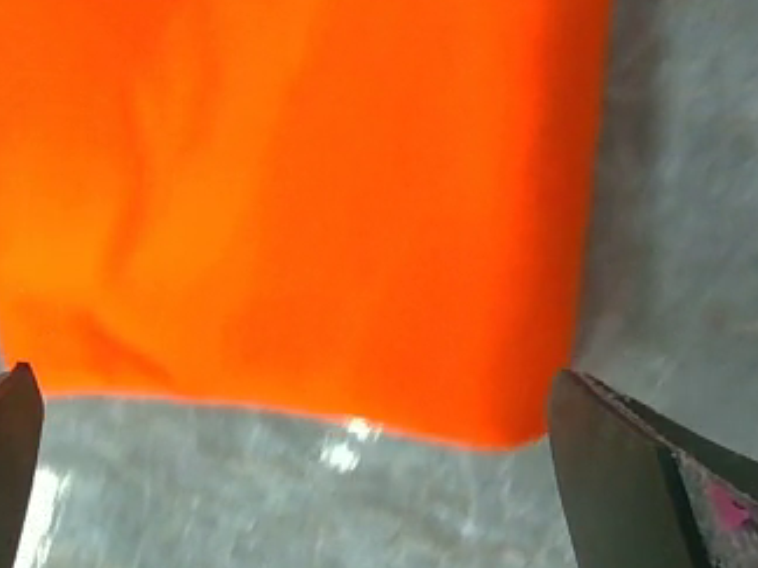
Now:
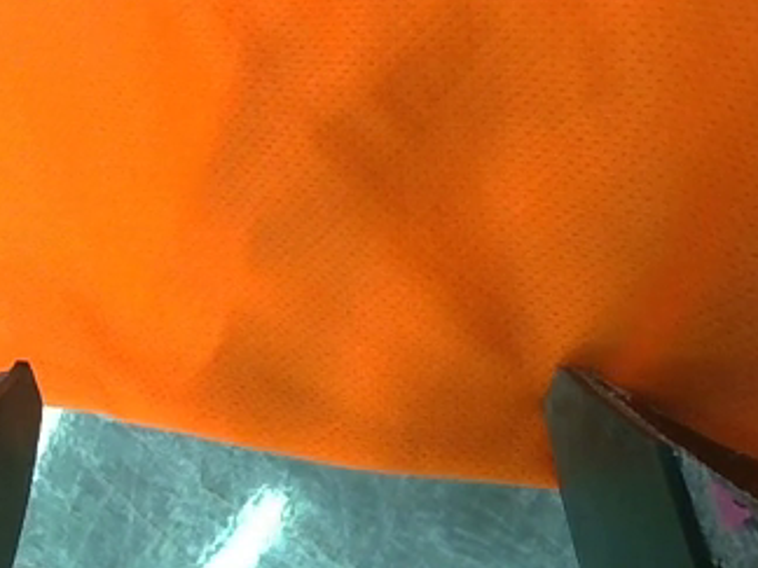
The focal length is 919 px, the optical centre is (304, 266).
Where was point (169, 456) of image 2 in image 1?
[171, 435]
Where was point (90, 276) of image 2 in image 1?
[106, 301]
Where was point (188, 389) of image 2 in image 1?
[183, 366]
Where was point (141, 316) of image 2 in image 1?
[146, 321]
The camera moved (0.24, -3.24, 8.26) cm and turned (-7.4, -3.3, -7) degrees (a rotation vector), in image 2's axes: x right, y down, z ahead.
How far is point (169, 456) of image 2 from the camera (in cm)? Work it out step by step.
Same point in image 1: (171, 435)
Lens distortion: small
Without the rotation = (171, 435) rotated by (7.4, 3.3, 7) degrees = (214, 300)
Shift in y = 300 − 456 = -156 px
Pixels from centre = 300 − 266 = 34 px
Depth = (focal length × move down − pixels from centre × move ahead) / shift = (919 × (-3.24) − 34 × 8.26) / (-156) = (-2977.56 − 280.84) / (-156) = -3258.4 / (-156) = 20.9 cm
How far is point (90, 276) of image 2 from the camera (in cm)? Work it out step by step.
Same point in image 1: (106, 301)
Lens distortion: small
Without the rotation = (106, 301) rotated by (7.4, 3.3, 7) degrees = (164, 161)
Shift in y = 161 − 276 = -115 px
Pixels from centre = 161 − 266 = -105 px
Depth = (focal length × move down − pixels from centre × move ahead) / shift = (919 × (-3.24) − (-105) × 8.26) / (-115) = (-2977.56 − (-867.3)) / (-115) = -2110.26 / (-115) = 18.4 cm
